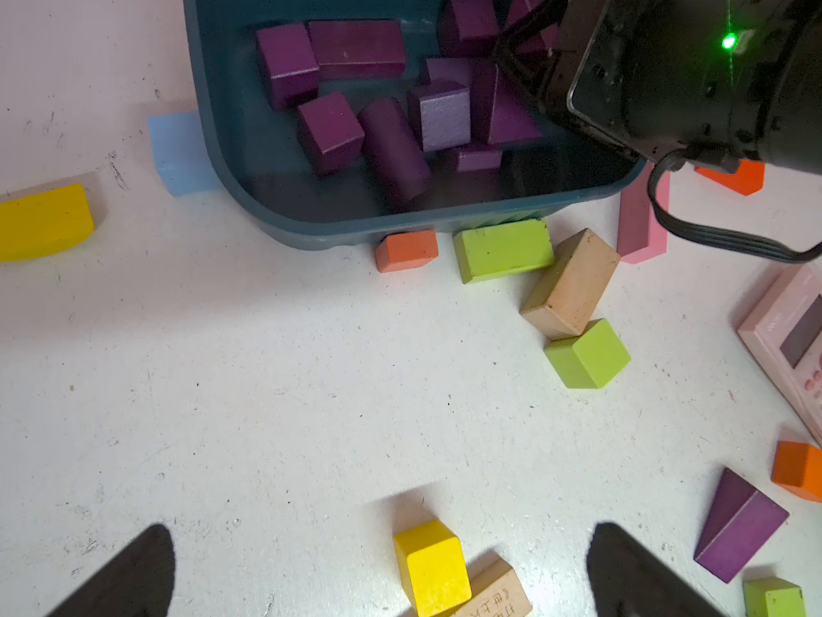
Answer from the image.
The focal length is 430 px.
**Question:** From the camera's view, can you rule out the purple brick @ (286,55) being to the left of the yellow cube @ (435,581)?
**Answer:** no

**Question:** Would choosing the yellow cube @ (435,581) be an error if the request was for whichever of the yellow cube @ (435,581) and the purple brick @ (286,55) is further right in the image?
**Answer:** no

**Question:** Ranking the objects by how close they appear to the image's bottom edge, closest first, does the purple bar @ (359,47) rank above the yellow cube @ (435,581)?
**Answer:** no

